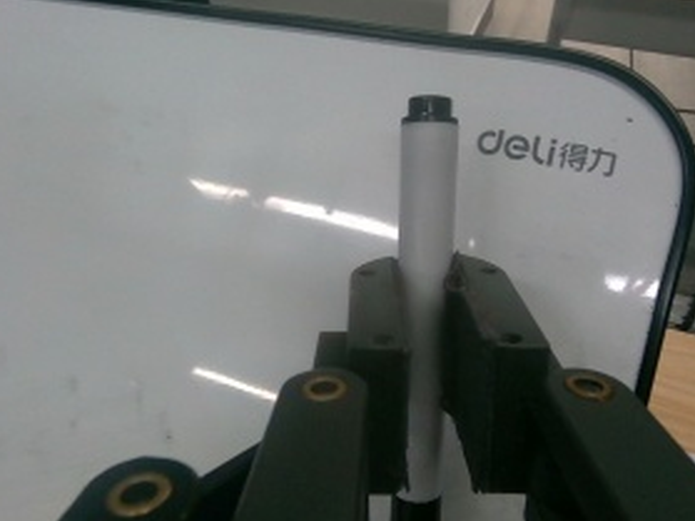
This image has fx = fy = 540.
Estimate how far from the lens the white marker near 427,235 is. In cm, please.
9.3
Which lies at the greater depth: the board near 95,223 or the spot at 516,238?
board near 95,223
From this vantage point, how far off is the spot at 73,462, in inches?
5.7
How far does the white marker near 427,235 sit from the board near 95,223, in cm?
9.9
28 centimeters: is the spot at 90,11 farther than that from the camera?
No
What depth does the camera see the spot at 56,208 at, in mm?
154
